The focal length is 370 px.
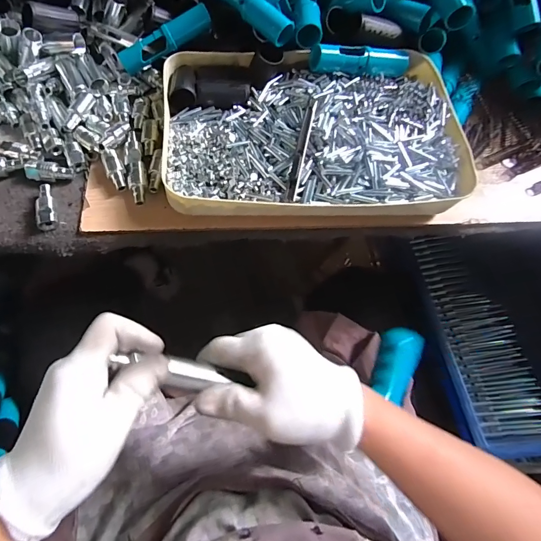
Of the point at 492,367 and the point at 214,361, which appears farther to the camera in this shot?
the point at 492,367

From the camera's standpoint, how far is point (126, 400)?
0.807ft

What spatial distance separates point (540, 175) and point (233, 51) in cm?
39.8

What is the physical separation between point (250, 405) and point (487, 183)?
0.394 m

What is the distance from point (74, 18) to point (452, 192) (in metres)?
0.497

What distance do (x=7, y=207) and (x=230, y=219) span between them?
0.245m

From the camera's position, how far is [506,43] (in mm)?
484

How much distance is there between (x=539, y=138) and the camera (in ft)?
1.620

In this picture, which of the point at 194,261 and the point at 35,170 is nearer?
the point at 35,170

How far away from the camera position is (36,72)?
383 mm

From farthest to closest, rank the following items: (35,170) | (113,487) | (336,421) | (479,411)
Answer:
(479,411) → (113,487) → (35,170) → (336,421)

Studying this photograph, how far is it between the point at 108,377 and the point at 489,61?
58.5 cm

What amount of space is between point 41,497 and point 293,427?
161 millimetres

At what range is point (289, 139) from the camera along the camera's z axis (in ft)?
1.282

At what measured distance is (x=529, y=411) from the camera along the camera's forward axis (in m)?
0.633

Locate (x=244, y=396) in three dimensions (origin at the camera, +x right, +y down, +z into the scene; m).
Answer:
(-0.022, 0.088, 0.283)

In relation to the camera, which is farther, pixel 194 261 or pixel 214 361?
pixel 194 261

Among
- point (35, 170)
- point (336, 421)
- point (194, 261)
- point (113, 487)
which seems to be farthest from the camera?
point (194, 261)

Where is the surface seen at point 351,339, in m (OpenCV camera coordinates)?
(0.101, 0.086, 0.532)

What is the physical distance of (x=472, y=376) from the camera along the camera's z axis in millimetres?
647

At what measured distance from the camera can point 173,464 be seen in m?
0.429

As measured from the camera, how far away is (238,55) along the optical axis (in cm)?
42.5

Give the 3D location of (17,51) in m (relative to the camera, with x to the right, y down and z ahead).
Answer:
(-0.314, -0.271, 0.385)
